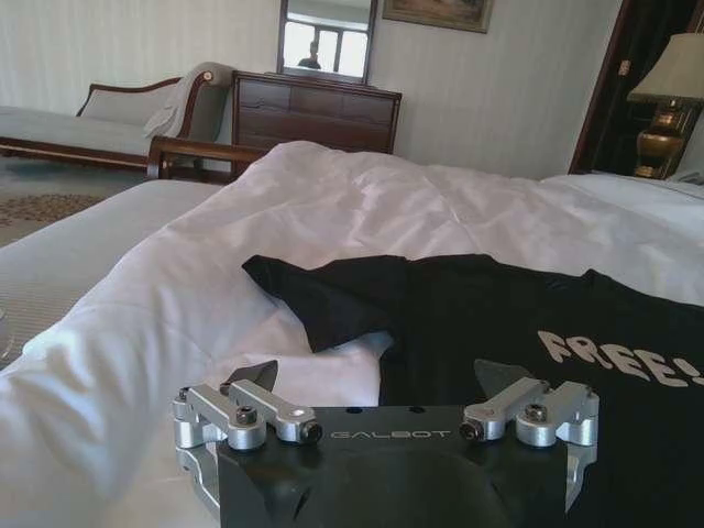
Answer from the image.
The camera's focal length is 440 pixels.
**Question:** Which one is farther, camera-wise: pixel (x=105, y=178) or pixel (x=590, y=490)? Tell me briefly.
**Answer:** Pixel (x=105, y=178) sits farther back.

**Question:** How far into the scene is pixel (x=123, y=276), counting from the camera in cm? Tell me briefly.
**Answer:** It's 39 centimeters away.

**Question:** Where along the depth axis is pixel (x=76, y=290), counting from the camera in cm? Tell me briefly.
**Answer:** I'd say 76 centimeters.

